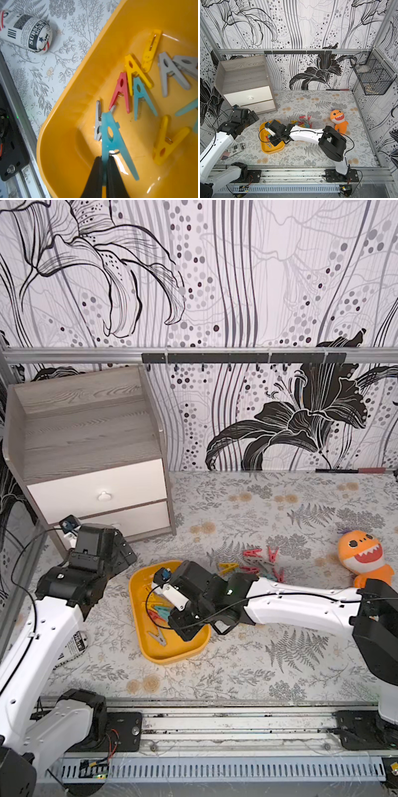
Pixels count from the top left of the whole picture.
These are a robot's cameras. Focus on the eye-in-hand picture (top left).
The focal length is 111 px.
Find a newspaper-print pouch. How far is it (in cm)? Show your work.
Location: (22, 30)
Endpoints: (15, 44), (27, 14)
Size in pixels = √((27 − 15)² + (44 − 14)²) = 32 px
Real size ≈ 5.8 cm
Distance = focal length × real size / size in pixels = 111 × 5.8 / 32 = 20.1 cm
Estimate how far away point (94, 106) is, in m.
0.182
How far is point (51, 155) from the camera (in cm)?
14.1
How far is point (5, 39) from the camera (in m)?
0.219
